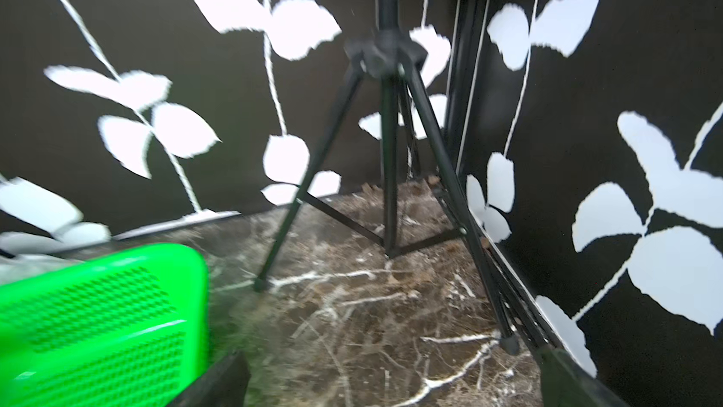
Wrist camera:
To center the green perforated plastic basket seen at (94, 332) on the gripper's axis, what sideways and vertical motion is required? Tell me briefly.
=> Move the gripper 0.339m to the left and 0.180m down.
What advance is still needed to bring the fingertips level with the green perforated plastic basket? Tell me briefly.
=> Approximately 0.164m.
